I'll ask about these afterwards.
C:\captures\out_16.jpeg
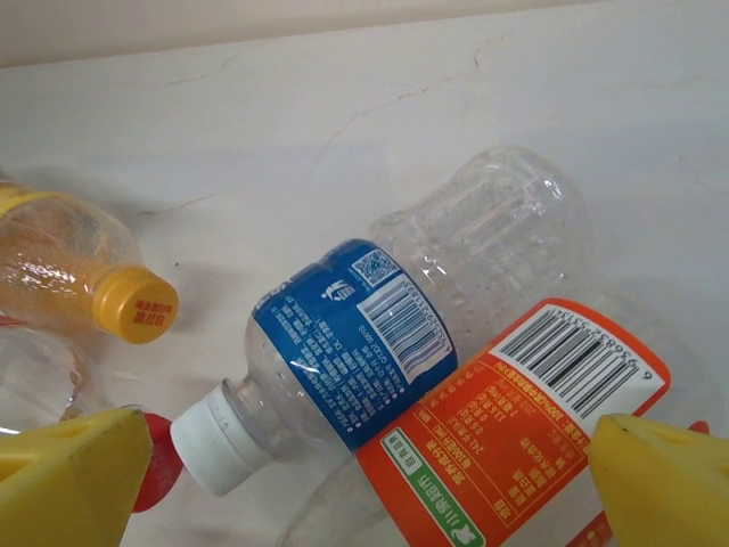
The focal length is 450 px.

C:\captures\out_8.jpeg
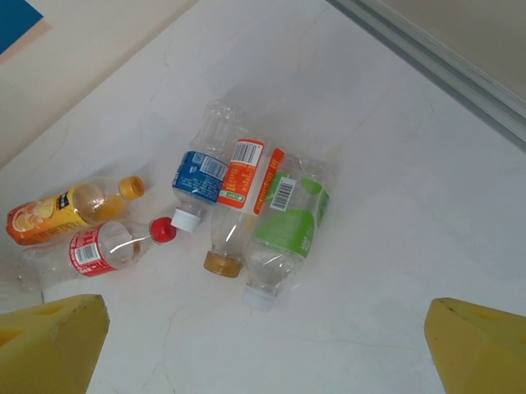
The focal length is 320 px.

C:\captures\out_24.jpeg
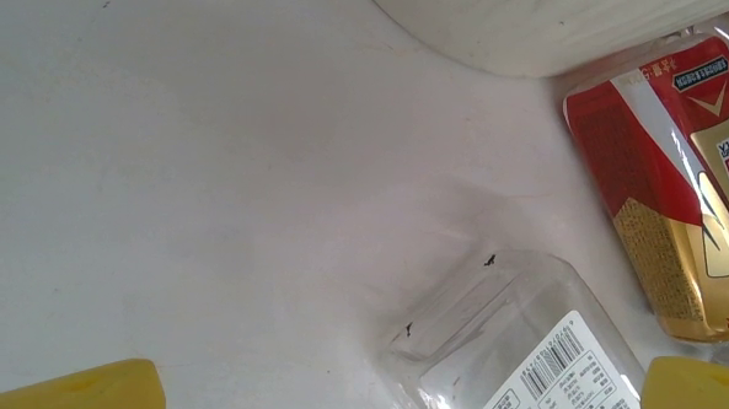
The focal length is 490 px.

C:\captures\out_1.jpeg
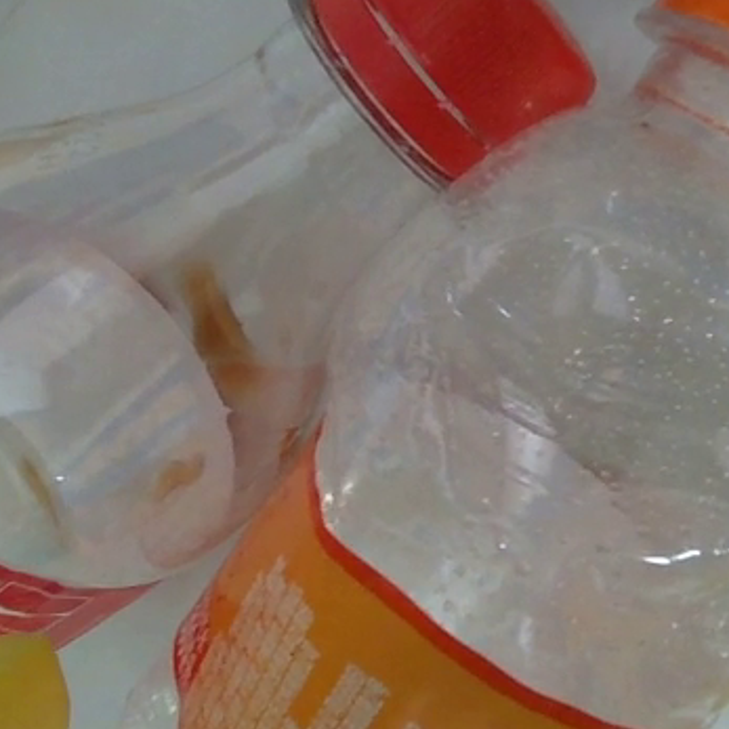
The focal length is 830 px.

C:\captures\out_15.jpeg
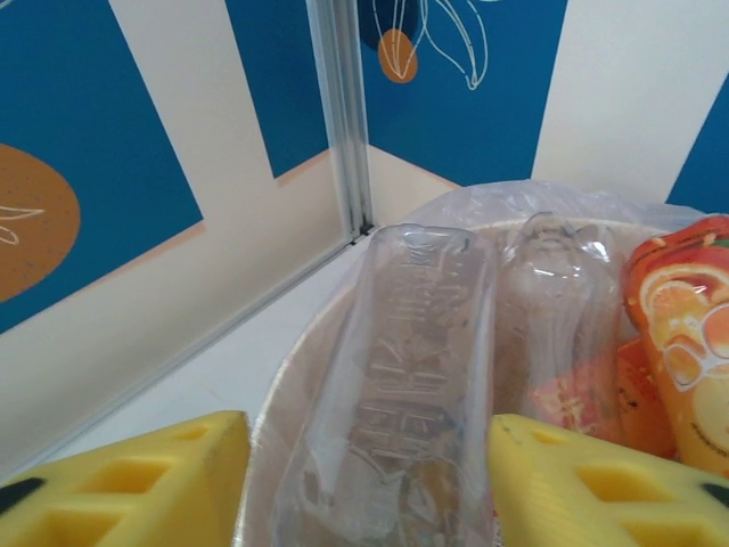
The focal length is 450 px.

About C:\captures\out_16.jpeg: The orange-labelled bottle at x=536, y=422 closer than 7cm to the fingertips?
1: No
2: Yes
2
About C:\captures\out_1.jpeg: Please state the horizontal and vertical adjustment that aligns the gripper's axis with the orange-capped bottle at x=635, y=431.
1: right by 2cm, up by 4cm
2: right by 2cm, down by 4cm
1
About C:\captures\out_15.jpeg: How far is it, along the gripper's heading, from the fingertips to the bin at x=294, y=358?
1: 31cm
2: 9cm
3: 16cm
2
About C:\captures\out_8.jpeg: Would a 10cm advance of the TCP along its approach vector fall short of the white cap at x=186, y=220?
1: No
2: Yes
2
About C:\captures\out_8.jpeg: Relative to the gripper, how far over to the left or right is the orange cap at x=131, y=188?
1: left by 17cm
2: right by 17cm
1
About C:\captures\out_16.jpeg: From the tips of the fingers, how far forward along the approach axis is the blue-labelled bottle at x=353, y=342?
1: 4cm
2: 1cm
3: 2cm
1
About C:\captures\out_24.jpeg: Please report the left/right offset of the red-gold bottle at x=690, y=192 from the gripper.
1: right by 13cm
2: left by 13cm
1
